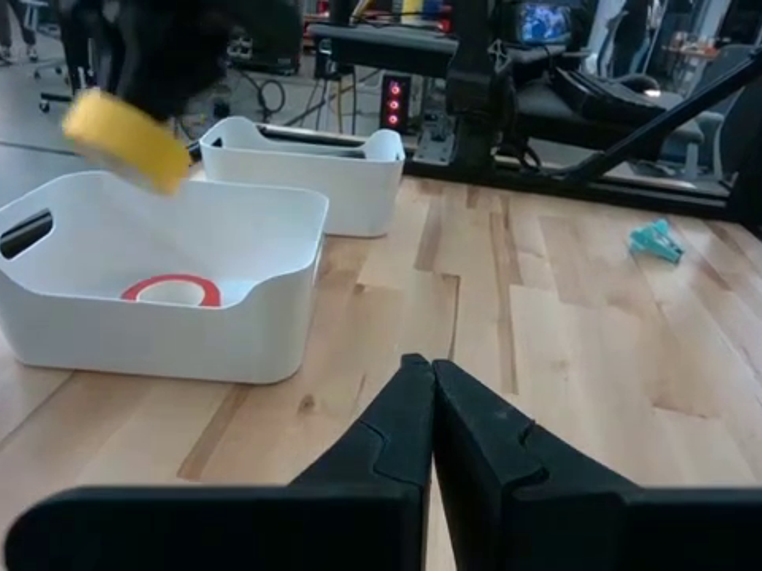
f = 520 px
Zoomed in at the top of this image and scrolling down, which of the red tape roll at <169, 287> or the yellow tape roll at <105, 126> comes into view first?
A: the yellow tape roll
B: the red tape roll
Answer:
A
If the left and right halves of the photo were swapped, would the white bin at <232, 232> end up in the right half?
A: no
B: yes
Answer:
B
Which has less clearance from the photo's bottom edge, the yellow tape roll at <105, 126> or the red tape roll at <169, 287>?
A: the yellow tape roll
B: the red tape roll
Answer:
B
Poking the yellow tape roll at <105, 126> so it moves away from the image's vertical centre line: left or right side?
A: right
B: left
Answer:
A
